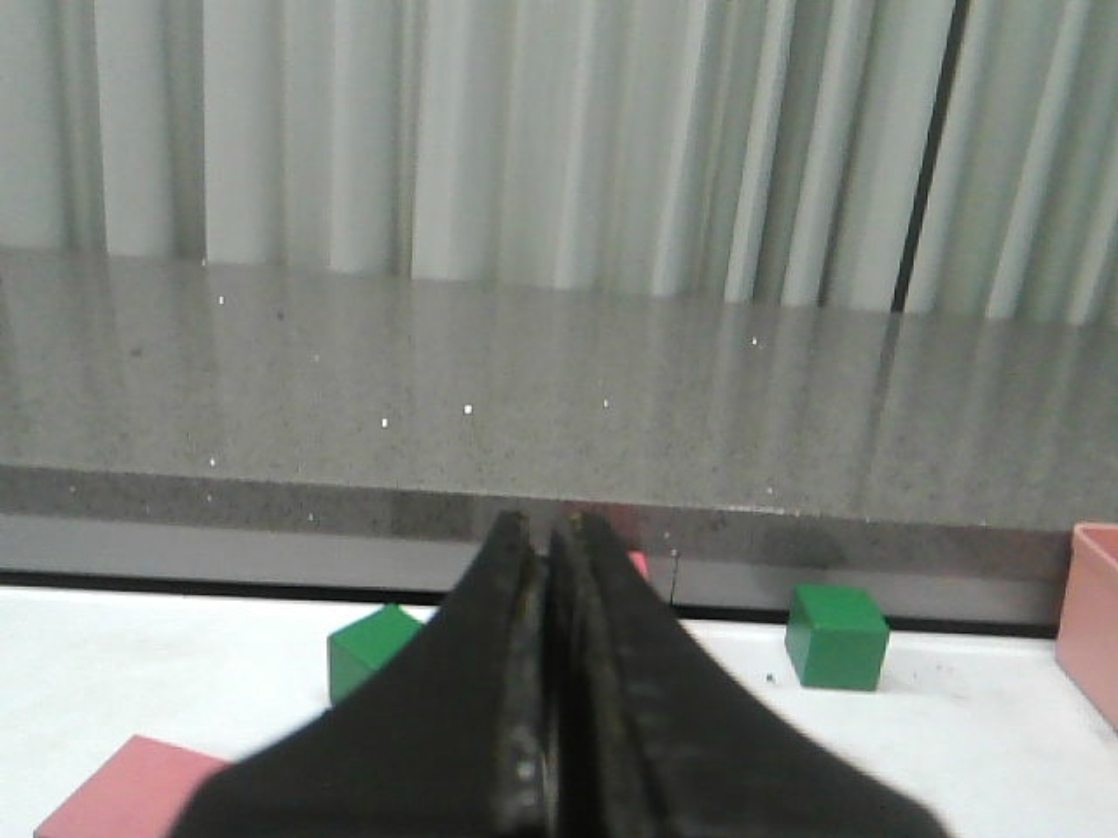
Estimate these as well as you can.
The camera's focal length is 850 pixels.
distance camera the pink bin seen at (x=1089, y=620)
roughly 56.3 cm
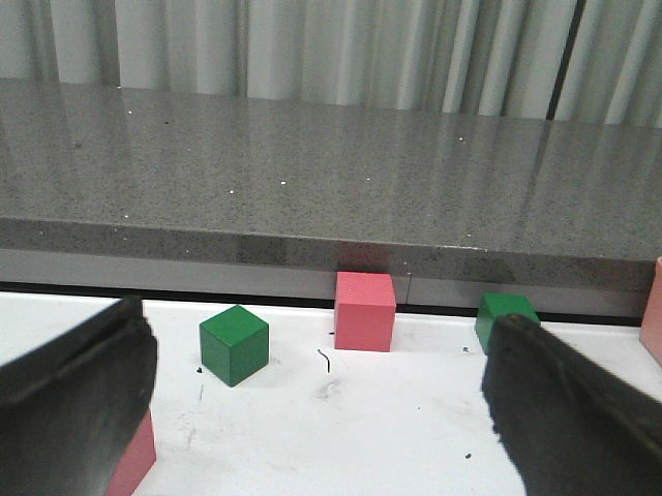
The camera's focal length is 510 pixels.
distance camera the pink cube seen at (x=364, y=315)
roughly 51.6 cm
